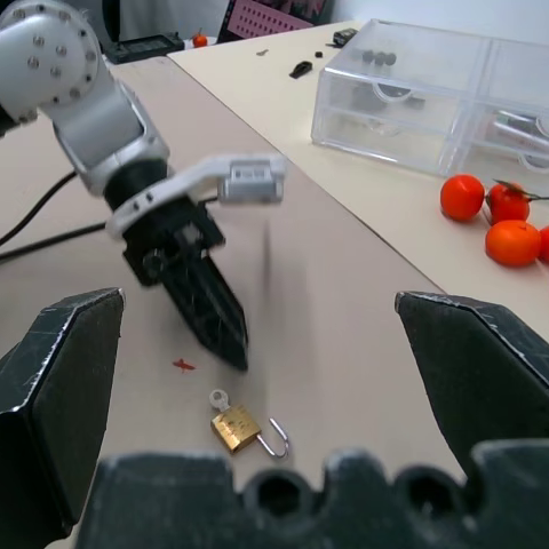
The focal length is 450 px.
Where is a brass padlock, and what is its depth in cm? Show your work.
Position in the image: (235, 426)
Endpoints: (232, 454), (252, 419)
Size in pixels = √((252 - 232)² + (454 - 419)²) = 40 px
True size ≈ 2.4 cm
Distance from the camera = focal length × true size / size in pixels = 450 × 2.4 / 40 = 27.0 cm
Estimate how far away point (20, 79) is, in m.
0.245
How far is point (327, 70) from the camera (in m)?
0.472
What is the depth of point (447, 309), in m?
0.083
